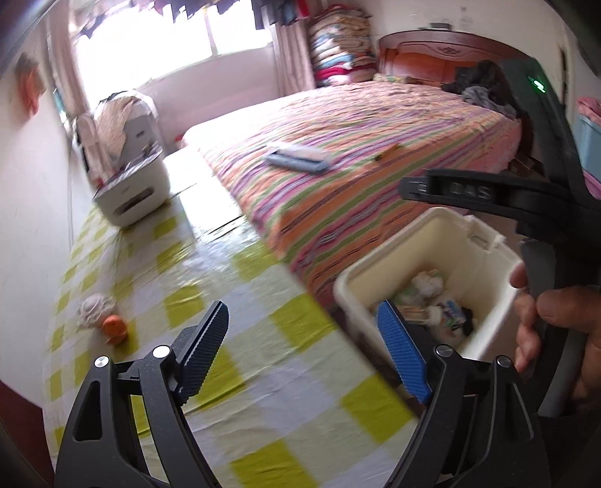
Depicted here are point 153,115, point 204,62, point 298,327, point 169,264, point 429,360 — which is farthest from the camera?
point 204,62

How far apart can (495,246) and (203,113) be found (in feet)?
9.198

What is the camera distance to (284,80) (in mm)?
2285

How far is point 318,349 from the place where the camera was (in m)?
0.195

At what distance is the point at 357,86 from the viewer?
56.35 inches

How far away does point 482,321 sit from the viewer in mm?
260

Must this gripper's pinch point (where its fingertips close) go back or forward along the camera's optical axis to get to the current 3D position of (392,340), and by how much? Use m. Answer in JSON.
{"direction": "back", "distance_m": 0.038}

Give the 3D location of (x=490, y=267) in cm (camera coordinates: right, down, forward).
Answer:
(26.9, 3.1, 25.0)

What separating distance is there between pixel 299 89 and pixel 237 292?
9.387ft

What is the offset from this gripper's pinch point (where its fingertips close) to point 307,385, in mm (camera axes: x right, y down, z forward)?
(4, 83, 41)

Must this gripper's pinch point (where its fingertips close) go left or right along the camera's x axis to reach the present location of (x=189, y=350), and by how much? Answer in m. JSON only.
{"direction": "left", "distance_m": 0.043}

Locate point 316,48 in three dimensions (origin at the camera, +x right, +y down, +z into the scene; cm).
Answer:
(16.2, -232.5, 197.8)

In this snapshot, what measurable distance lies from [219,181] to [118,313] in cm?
36.7

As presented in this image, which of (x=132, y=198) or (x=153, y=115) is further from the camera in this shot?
(x=153, y=115)

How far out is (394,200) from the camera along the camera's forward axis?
0.448 m

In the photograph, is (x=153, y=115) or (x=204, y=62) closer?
(x=153, y=115)

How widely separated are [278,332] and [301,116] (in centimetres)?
83.1

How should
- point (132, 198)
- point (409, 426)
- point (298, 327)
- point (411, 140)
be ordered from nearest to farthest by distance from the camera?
point (409, 426)
point (298, 327)
point (132, 198)
point (411, 140)

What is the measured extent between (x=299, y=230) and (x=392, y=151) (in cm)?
28.7

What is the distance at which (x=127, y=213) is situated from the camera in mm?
412

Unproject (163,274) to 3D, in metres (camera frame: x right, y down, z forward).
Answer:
(-0.209, 0.043, 0.303)

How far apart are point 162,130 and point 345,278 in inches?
106.36

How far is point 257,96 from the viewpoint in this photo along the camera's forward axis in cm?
235.5

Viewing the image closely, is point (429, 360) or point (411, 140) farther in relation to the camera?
point (411, 140)

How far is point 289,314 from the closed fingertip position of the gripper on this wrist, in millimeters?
104

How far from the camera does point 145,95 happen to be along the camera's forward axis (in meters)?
1.649

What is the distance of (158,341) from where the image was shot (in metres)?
0.221
